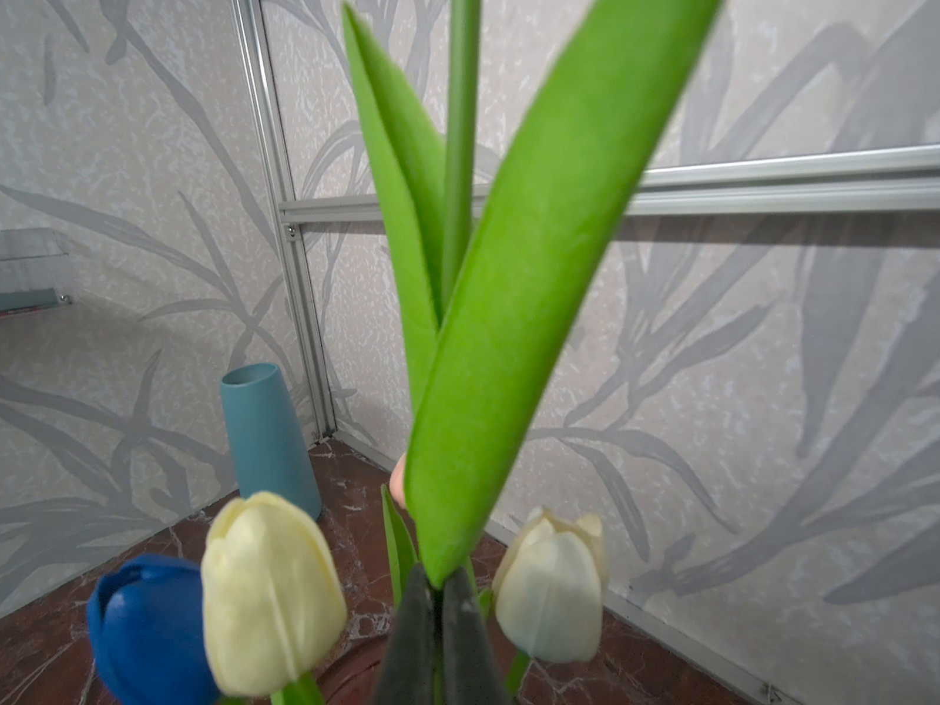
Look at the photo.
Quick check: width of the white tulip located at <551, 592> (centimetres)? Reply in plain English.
Measured across, the white tulip located at <551, 592> comes to 3.4 cm.
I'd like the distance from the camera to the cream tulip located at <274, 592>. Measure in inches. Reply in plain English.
The cream tulip located at <274, 592> appears at a camera distance of 3.7 in.
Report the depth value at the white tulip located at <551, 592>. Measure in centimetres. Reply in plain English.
The white tulip located at <551, 592> sits 11.8 cm from the camera.
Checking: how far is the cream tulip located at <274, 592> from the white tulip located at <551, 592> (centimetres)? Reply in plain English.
The distance of the cream tulip located at <274, 592> from the white tulip located at <551, 592> is about 7.8 cm.
